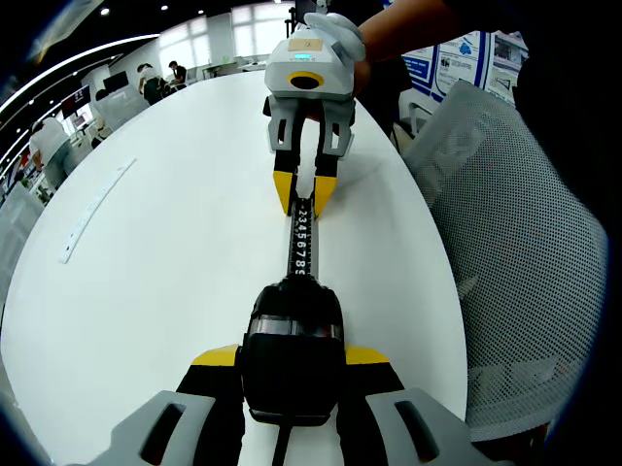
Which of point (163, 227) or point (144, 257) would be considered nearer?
point (144, 257)

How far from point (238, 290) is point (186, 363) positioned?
0.084 metres

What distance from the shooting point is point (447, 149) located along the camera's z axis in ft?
0.762

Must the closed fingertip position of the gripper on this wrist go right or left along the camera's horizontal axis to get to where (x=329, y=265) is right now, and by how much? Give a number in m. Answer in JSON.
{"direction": "right", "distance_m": 0.024}

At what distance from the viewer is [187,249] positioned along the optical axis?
20.1 cm

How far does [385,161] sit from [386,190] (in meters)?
0.081

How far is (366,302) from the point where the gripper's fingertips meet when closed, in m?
0.078

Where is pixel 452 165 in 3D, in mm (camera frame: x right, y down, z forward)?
(222, -119, 224)

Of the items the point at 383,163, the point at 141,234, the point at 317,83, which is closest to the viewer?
the point at 317,83

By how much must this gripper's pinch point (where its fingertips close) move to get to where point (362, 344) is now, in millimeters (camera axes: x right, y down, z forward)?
(46, 21, 33)

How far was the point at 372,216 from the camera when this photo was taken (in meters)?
0.226

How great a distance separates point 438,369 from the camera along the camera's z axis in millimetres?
128

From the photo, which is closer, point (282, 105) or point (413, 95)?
point (282, 105)

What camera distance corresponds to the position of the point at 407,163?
12.66 inches

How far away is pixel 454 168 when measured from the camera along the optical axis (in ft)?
0.721

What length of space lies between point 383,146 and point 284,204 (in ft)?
0.826

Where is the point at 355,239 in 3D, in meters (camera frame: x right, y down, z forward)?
(0.056, -0.007, 0.208)

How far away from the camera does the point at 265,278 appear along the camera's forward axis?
0.603 ft

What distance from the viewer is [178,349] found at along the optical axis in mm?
142

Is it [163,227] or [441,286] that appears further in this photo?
[163,227]

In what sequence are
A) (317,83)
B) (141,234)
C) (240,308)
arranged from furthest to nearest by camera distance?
(141,234)
(240,308)
(317,83)

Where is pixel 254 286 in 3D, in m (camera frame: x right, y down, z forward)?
(-0.041, 0.036, 0.179)

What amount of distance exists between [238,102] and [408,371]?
2.436ft

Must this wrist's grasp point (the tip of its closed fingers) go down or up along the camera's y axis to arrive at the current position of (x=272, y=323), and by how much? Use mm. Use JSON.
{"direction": "up", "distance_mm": 26}

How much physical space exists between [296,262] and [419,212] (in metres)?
0.174

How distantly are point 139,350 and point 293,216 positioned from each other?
0.216 m

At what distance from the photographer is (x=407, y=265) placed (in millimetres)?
190
